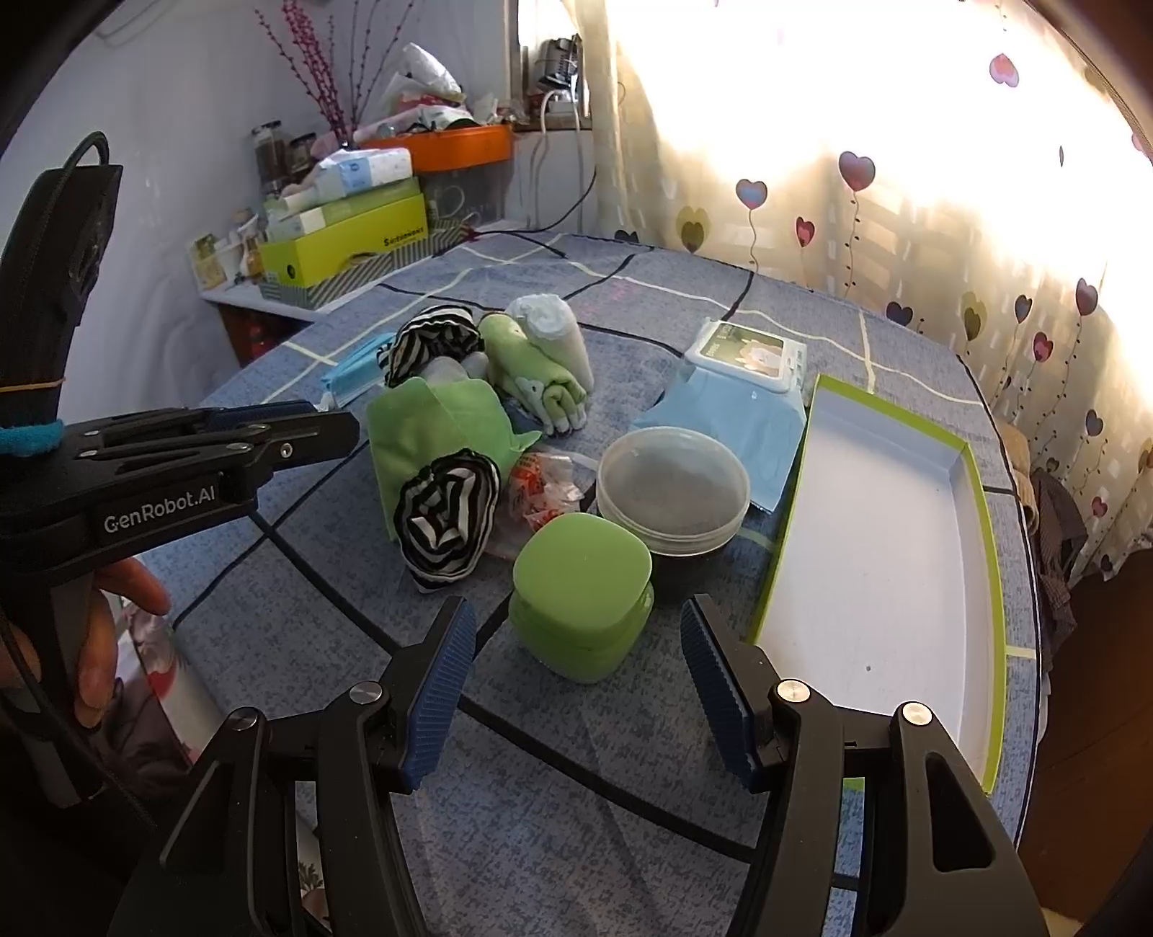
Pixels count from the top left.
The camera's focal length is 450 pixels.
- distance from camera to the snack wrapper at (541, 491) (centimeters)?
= 22.8
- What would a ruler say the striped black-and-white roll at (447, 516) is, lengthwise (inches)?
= 3.0
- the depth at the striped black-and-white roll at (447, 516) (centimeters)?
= 21.7
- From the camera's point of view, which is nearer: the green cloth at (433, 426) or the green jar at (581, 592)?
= green jar
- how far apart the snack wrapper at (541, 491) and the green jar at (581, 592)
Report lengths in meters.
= 0.084
